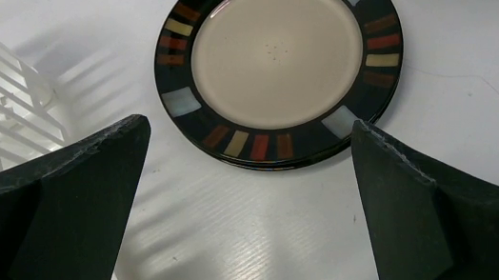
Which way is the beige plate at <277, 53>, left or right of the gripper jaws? right
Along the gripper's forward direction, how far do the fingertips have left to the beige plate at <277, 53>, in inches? 6.4
